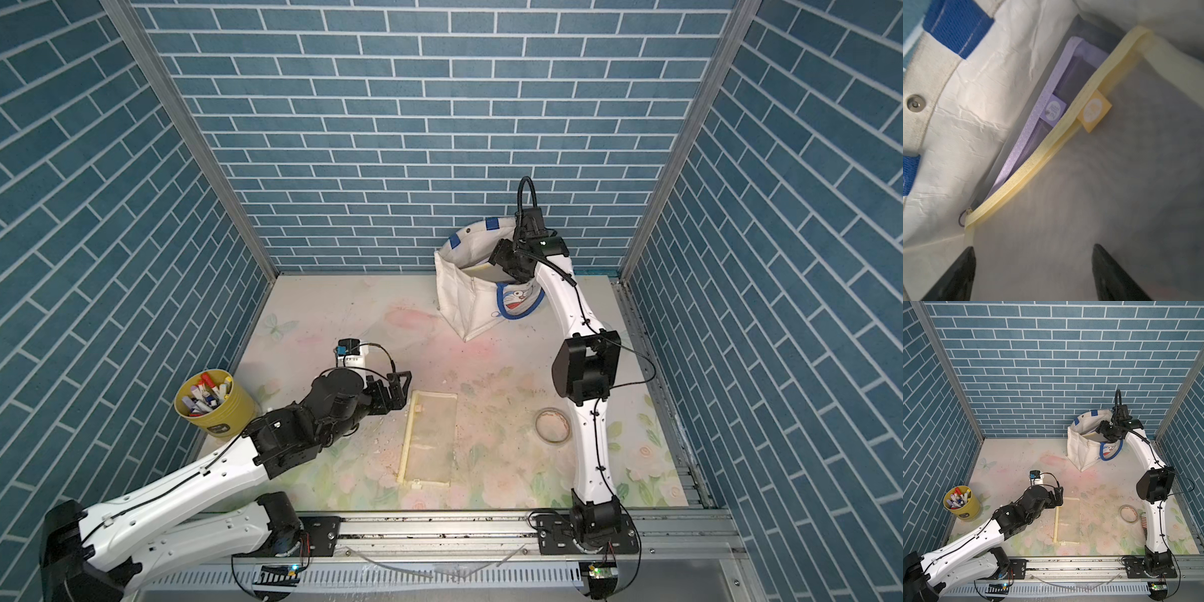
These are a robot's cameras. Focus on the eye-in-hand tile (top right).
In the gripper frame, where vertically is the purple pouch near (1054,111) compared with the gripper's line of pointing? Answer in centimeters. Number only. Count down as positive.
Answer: -5.6
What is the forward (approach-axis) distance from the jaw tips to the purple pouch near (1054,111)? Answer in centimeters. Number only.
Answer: 7.7
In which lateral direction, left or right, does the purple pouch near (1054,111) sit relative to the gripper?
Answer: right
